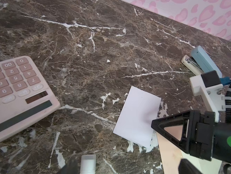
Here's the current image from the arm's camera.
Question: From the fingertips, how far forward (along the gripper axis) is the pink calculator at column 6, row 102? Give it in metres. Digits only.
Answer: 0.11

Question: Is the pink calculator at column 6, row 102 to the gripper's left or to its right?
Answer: left

